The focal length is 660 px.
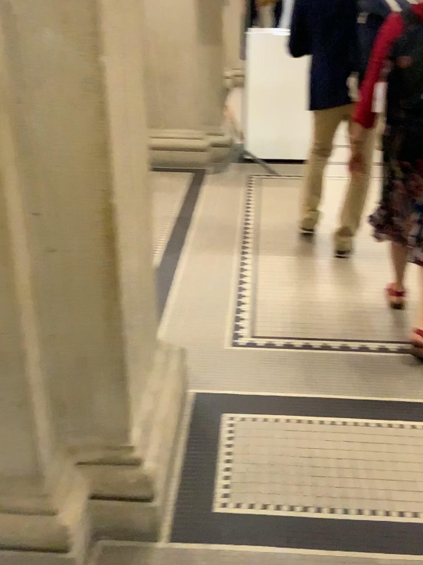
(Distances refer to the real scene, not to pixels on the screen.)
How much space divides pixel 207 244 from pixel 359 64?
4.35ft

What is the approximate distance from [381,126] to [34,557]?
6.18ft

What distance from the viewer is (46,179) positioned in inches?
60.0

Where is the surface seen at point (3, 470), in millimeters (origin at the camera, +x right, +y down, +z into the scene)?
(-525, 475, 1676)

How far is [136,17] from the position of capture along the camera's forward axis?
173 centimetres

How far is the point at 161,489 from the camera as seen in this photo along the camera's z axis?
6.59ft

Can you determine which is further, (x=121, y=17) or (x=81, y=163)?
(x=121, y=17)

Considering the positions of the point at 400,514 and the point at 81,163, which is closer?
the point at 81,163

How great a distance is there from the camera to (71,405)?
180 centimetres

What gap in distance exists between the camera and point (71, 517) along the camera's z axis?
5.53ft

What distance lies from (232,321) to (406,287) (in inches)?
36.3

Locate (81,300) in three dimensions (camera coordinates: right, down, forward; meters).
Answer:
(-0.33, 0.04, 1.65)

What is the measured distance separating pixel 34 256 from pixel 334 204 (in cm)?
250

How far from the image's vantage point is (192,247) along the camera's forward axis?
12.6 ft

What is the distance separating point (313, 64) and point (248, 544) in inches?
97.1

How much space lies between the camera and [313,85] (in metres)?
3.40

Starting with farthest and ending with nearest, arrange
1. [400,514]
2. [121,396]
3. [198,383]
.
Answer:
[198,383] → [400,514] → [121,396]

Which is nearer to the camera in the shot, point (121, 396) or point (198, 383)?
point (121, 396)

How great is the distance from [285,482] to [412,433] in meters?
0.53

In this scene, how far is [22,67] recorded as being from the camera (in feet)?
4.68

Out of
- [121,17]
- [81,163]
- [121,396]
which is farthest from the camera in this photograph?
[121,396]

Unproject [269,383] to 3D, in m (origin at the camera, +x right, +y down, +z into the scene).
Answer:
(0.23, 0.39, 2.56)

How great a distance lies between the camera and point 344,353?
2.77 m
